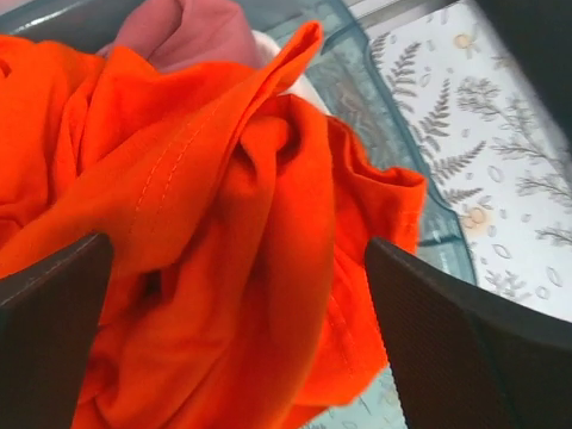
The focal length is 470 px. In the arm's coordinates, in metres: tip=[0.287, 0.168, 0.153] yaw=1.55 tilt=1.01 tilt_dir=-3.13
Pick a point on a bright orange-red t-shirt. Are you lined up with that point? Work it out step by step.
Bright orange-red t-shirt: at (200, 223)
Going straight down, the gripper lands at: (234, 247)
Offset right in the picture ≈ -0.011 m
Offset up in the picture ≈ 0.008 m
Picture right, in the arm's axes = (cos(yaw), sin(yaw)) = (cos(1.55), sin(1.55)) = (0.021, 1.000)
Picture up, in the arm's axes = (-sin(yaw), cos(yaw)) = (-1.000, 0.021)
Move = offset right × picture right + offset up × picture up = -0.011 × (0.021, 1.000) + 0.008 × (-1.000, 0.021) = (-0.008, -0.011) m
Target = tip + move = (0.287, 0.168) + (-0.008, -0.011) = (0.279, 0.157) m
Distance to move = √((-0.008)² + (-0.011)²) = 0.014 m
Lined up (within 0.02 m)? 0.014 < 0.02, so yes
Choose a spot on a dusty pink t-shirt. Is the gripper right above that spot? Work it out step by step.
Dusty pink t-shirt: at (188, 20)
Going straight down, the gripper lands at: (234, 247)
Offset right in the picture ≈ -0.026 m
Offset up in the picture ≈ 0.105 m
Picture right, in the arm's axes = (cos(yaw), sin(yaw)) = (cos(1.55), sin(1.55)) = (0.021, 1.000)
Picture up, in the arm's axes = (-sin(yaw), cos(yaw)) = (-1.000, 0.021)
Move = offset right × picture right + offset up × picture up = -0.026 × (0.021, 1.000) + 0.105 × (-1.000, 0.021) = (-0.106, -0.024) m
Target = tip + move = (0.287, 0.168) + (-0.106, -0.024) = (0.181, 0.144) m
Distance to move = √((-0.106)² + (-0.024)²) = 0.109 m
Lined up (within 0.02 m)? 0.109 ≥ 0.02, so no
